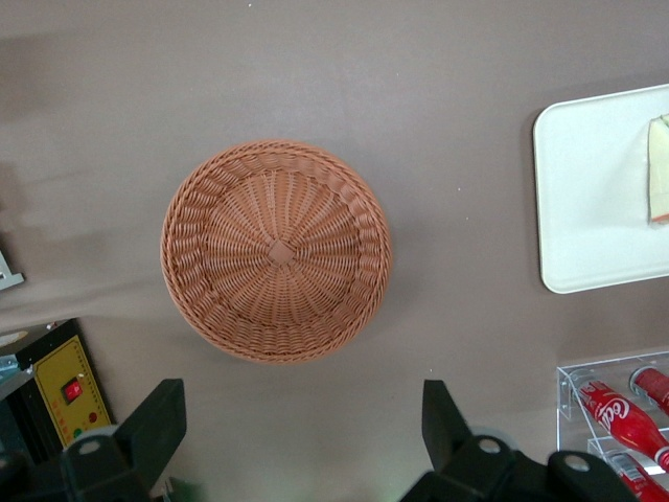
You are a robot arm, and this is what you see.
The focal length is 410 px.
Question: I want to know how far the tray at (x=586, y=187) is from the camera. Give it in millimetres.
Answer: 563

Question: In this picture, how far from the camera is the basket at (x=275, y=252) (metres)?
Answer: 0.560

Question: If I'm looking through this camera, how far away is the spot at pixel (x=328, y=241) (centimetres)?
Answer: 55.8

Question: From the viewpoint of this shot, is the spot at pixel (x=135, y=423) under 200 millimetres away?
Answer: Yes.

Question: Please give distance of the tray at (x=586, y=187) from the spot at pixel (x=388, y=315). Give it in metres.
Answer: 0.331

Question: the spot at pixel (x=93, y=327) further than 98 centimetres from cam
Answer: No.

